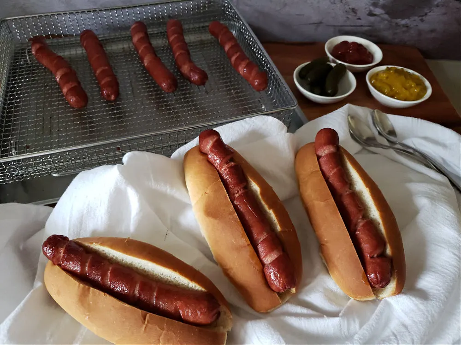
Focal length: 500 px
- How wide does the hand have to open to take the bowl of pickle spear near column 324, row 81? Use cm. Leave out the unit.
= 6.9
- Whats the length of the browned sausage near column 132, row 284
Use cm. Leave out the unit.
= 13.9
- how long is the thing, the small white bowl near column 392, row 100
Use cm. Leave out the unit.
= 7.0
